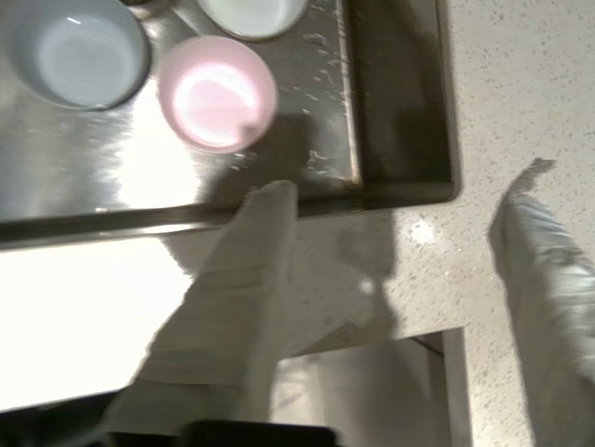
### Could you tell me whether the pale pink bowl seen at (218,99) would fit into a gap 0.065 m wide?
nope

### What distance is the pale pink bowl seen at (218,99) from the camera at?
0.537 m

